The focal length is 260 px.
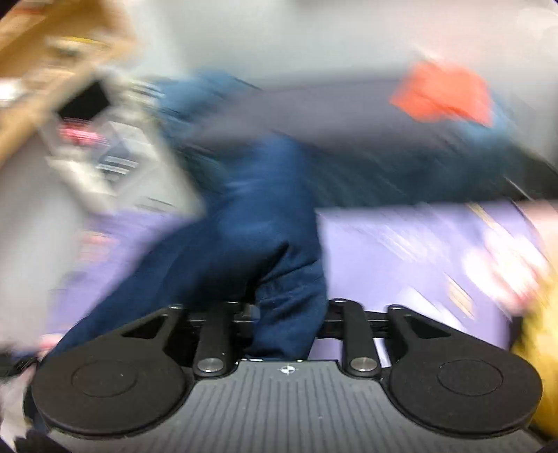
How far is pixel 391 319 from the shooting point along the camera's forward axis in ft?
0.272

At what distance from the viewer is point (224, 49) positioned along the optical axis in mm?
1278

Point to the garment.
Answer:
(265,237)

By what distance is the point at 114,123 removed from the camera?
0.817 meters

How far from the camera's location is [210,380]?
0.173 feet

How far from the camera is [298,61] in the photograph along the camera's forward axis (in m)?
1.177

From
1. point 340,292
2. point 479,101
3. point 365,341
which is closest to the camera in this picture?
point 365,341

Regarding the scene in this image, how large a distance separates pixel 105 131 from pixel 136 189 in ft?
0.938

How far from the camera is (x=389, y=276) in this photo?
352 mm

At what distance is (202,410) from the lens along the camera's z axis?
1.69 inches

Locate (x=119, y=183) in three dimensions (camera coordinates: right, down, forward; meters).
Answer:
(-0.672, -0.207, 0.885)

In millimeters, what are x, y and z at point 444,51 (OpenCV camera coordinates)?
(696, -803, 763)

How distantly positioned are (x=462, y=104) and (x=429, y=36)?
560 mm

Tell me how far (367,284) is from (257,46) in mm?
1444

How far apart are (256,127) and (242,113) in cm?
21.9

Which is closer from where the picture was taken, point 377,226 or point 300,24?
point 377,226

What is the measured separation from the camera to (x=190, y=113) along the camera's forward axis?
1.306 m

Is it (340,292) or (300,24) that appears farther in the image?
(300,24)
